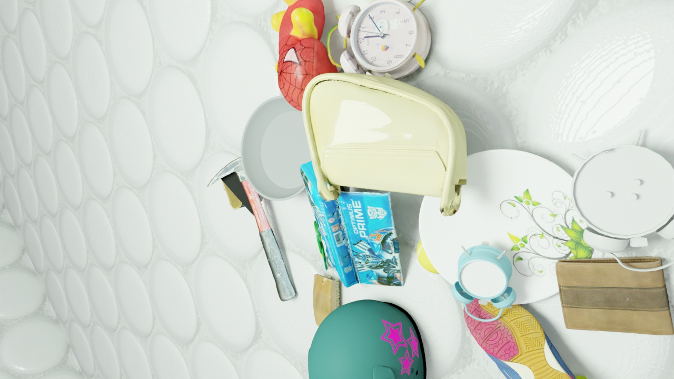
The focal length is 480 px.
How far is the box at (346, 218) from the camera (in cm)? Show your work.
Opposite edges: (310, 161), (350, 286)
Physical size across the line of sight ~ 21.9 cm
Size in the image = sqrt((350 - 310)**2 + (286 - 161)**2) = 131 px
Depth = focal length * physical size / size in the image = 480 * 21.9 / 131 = 80.2 cm
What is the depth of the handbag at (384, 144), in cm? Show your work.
Opposite edges: (307, 142), (466, 142)
Physical size across the line of sight ~ 22.0 cm
Size in the image = 466 - 307 = 159 px
Depth = focal length * physical size / size in the image = 480 * 22.0 / 159 = 66.4 cm
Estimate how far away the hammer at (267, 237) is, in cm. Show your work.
Opposite edges: (222, 168), (288, 300)
Physical size across the line of sight ~ 31.6 cm
Size in the image = sqrt((288 - 222)**2 + (300 - 168)**2) = 148 px
Depth = focal length * physical size / size in the image = 480 * 31.6 / 148 = 102.5 cm
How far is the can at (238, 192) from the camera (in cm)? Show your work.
Opposite edges: (233, 172), (251, 213)
Physical size across the line of sight ~ 9.9 cm
Size in the image = sqrt((251 - 233)**2 + (213 - 172)**2) = 45 px
Depth = focal length * physical size / size in the image = 480 * 9.9 / 45 = 105.6 cm
